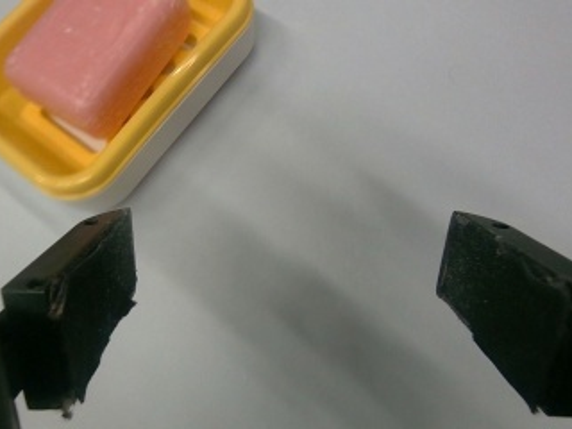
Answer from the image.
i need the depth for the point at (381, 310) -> 17.3 cm.
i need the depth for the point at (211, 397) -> 16.0 cm.
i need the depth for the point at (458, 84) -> 20.6 cm.
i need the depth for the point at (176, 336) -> 16.6 cm.
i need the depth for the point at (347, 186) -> 18.9 cm.
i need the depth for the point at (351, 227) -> 18.3 cm.
